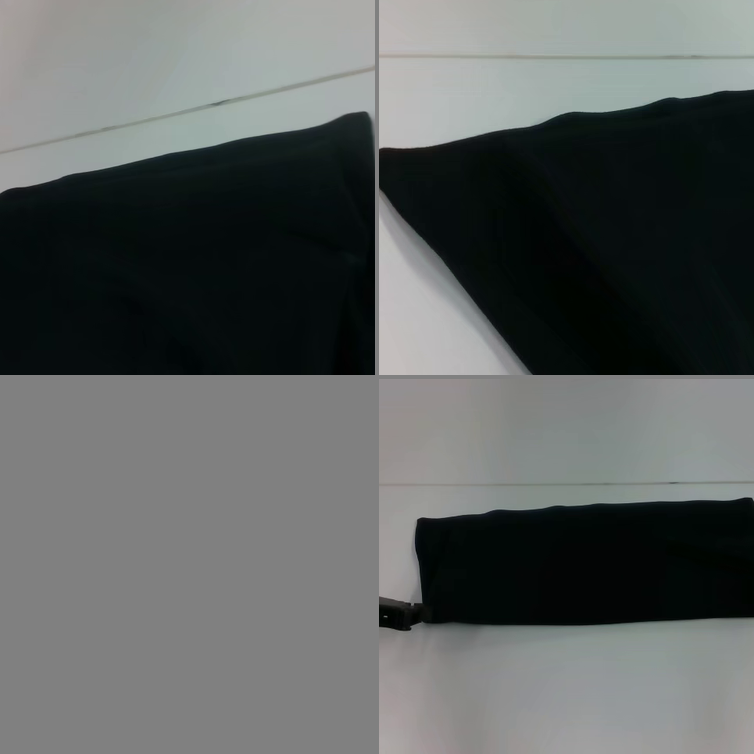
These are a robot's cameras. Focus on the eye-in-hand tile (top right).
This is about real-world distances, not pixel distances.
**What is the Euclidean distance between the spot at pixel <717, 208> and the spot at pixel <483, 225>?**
Approximately 14.8 centimetres.

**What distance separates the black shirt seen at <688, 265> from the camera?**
Approximately 28.3 centimetres.

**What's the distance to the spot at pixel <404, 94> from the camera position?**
Approximately 31.3 centimetres.

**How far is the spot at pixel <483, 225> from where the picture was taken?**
Approximately 26.4 centimetres.

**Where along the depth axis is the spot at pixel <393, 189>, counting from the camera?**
Approximately 26.2 centimetres.

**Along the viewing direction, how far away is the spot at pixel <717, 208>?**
Approximately 32.6 centimetres.

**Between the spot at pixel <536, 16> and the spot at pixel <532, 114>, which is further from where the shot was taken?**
The spot at pixel <536, 16>.

